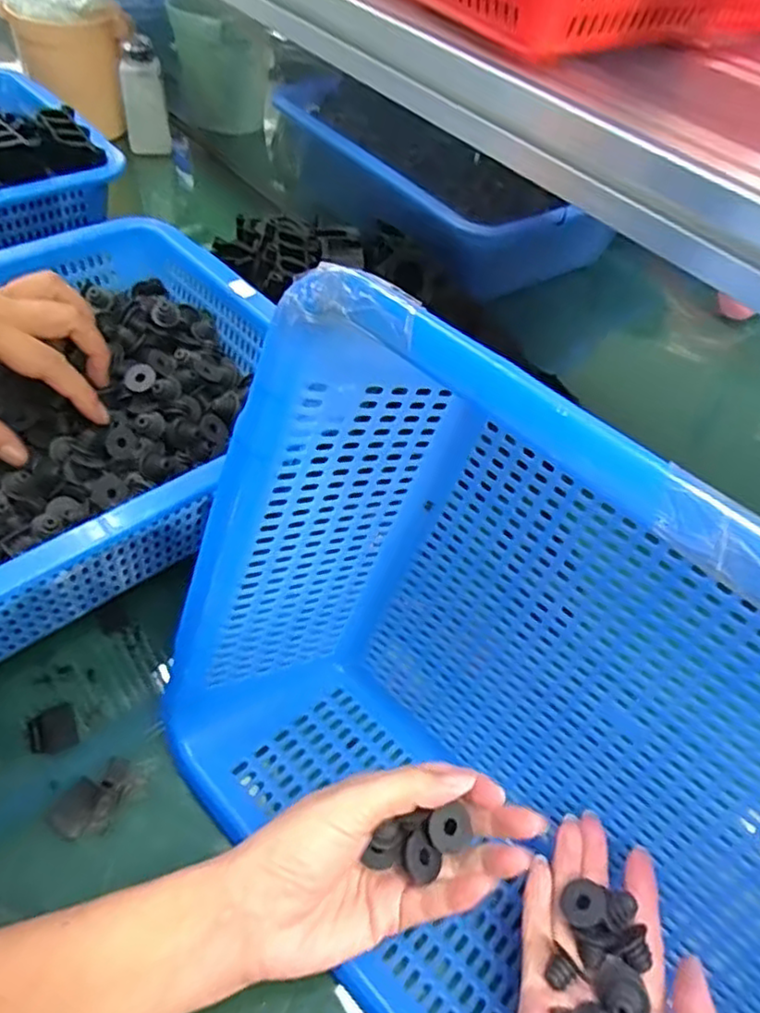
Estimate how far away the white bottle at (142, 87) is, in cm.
87.2
